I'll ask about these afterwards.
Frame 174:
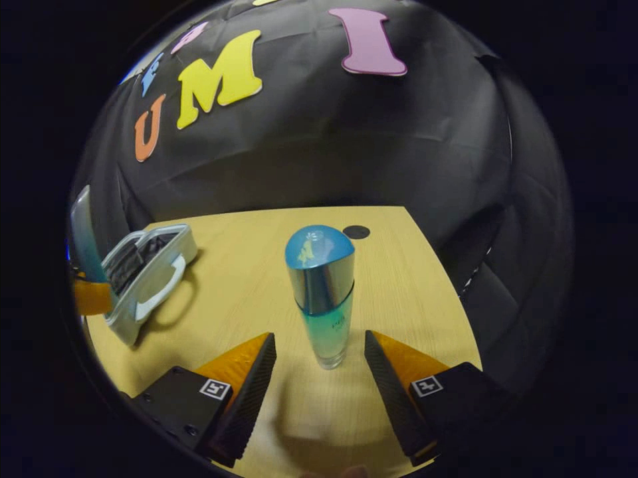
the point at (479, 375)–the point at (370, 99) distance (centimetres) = 64.6
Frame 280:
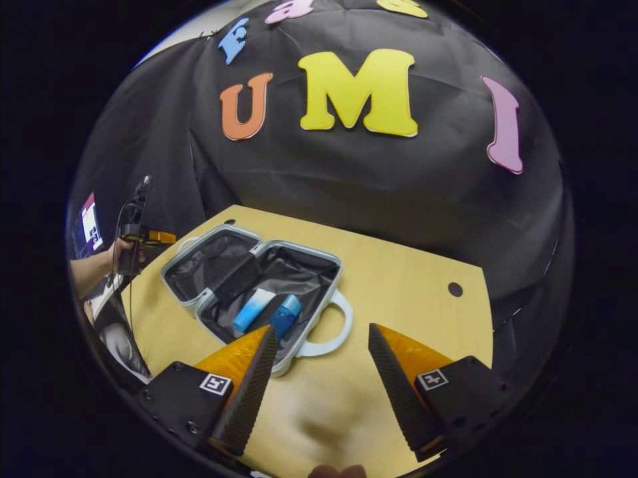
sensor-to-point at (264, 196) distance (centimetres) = 77.5
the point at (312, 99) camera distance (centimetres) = 53.4
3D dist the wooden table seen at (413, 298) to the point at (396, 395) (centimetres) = 43.5
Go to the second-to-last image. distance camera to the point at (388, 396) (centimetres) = 7.7
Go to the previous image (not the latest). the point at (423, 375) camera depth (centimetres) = 7.6
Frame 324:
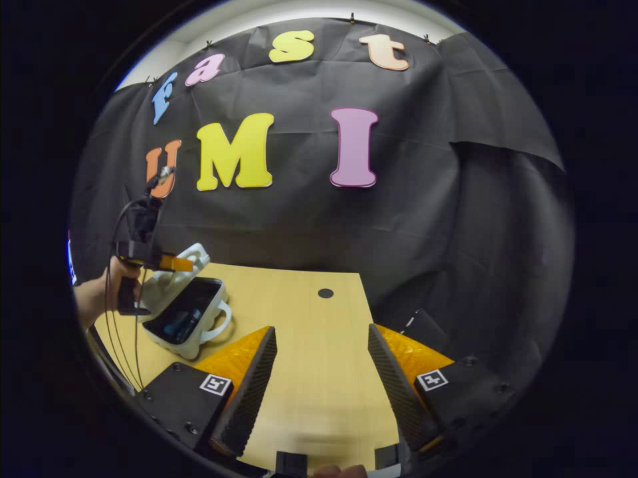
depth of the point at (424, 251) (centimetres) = 85.6
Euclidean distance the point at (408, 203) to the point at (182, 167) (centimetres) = 92.0
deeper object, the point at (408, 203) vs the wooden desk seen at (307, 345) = point at (408, 203)
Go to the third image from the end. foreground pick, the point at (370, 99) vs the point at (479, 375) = point at (479, 375)
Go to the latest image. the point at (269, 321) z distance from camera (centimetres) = 60.6
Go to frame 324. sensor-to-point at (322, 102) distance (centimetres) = 64.7
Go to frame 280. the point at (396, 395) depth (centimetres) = 7.7
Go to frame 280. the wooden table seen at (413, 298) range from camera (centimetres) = 46.6
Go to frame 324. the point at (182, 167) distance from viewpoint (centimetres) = 73.5
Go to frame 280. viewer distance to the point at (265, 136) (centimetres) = 63.5
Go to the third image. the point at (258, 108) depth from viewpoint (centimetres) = 66.0
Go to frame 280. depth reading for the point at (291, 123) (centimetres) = 60.4
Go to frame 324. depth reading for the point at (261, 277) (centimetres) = 83.7
